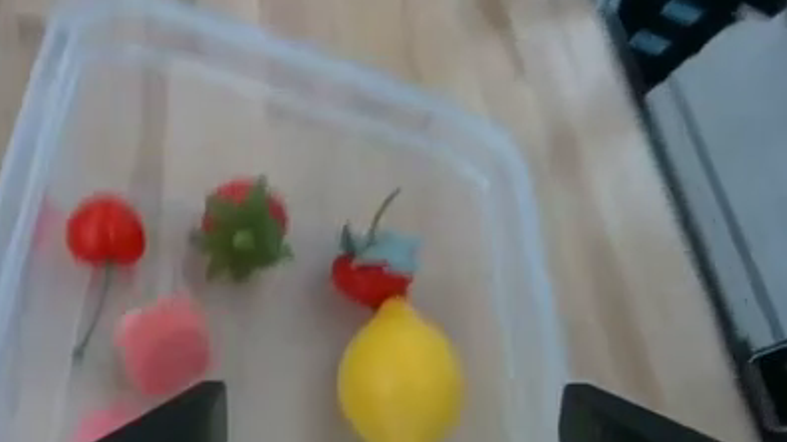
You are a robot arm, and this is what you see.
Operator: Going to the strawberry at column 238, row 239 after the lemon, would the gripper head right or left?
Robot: left
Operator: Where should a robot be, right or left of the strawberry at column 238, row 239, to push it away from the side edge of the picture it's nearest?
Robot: left
